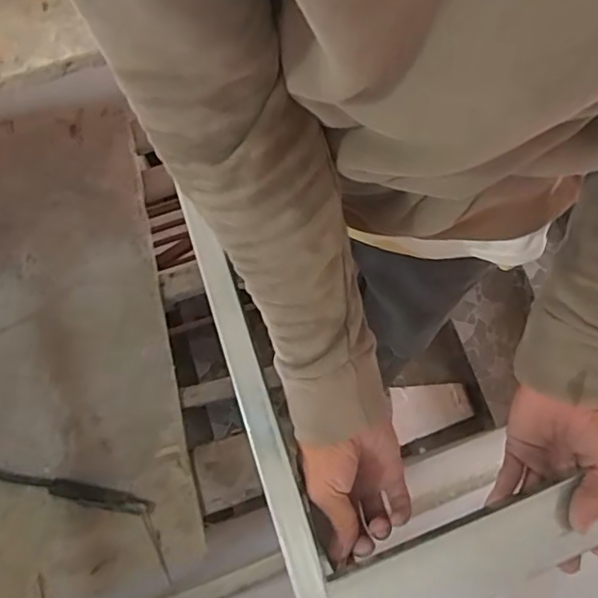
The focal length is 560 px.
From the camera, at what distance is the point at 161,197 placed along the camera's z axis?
1.451 metres

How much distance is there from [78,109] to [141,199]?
0.276 m

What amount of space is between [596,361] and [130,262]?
3.708 feet

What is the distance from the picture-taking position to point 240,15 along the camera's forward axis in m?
0.271

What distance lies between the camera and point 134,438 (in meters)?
1.205

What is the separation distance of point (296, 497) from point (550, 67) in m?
0.355

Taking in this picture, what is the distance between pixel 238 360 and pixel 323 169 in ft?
0.619

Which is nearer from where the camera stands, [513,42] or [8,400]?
[513,42]

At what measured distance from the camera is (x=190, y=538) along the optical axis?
3.771ft

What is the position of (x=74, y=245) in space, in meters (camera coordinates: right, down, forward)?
(-0.525, -0.130, 1.340)

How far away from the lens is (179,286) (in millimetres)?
1347

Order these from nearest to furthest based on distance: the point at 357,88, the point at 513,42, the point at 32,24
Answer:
the point at 513,42 < the point at 357,88 < the point at 32,24

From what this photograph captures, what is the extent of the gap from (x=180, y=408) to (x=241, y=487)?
0.211m

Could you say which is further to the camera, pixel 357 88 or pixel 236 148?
pixel 236 148

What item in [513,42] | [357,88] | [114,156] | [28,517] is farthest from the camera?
[114,156]

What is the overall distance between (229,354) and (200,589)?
985 millimetres

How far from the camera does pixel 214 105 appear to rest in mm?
319

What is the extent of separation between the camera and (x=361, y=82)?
0.944ft

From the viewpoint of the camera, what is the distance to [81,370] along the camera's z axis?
1249 millimetres

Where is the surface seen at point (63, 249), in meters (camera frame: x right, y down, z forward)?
(-0.547, -0.119, 1.330)

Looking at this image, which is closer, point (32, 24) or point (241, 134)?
point (241, 134)

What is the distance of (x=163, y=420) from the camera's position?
47.97 inches

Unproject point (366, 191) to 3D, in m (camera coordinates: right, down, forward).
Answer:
(0.054, -0.085, 0.429)
